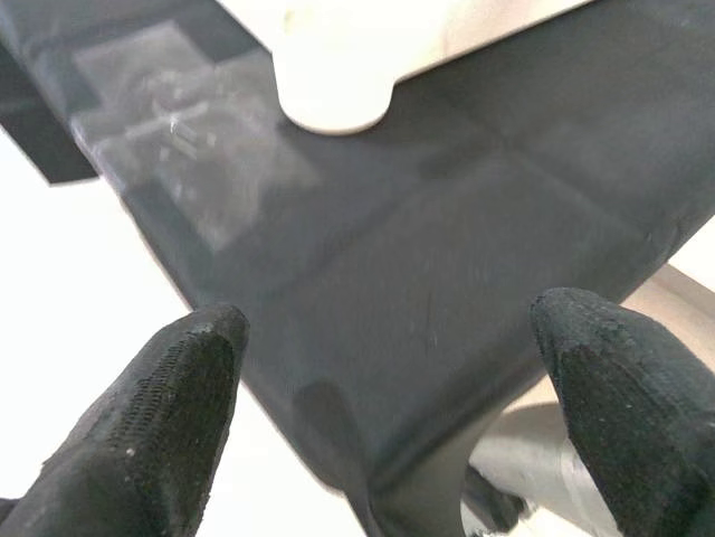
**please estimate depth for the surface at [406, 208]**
24.3 centimetres

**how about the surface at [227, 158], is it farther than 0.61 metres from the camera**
no

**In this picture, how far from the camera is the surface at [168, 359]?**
7.3 centimetres

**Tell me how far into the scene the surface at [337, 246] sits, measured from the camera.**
22.7 centimetres

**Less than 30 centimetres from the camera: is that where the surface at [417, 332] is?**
yes

